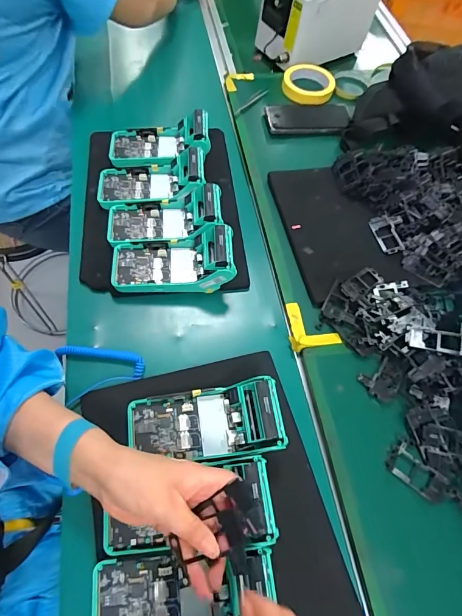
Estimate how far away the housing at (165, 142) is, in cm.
59.2
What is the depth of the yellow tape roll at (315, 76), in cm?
70.8
